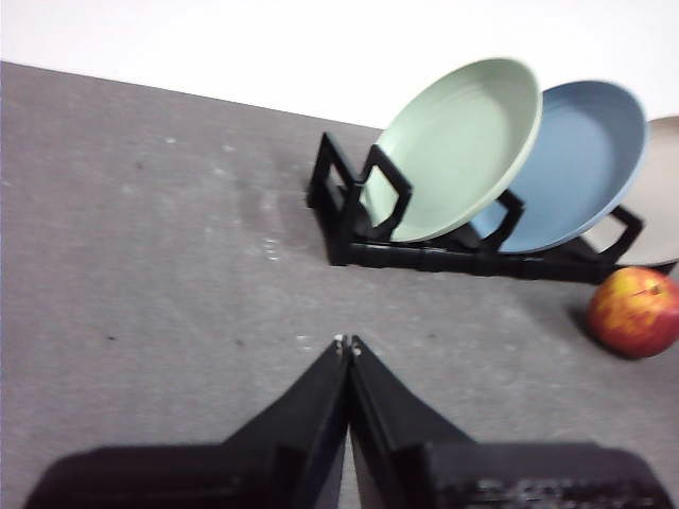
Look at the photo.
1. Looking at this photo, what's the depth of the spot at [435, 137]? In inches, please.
19.7 inches
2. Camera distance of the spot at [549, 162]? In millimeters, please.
514 millimeters
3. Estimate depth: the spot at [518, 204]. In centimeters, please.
45.4 centimeters
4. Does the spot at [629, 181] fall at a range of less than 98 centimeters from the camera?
yes
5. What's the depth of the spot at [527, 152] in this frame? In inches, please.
14.9 inches
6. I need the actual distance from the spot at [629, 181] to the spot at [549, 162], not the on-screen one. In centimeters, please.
11.1 centimeters
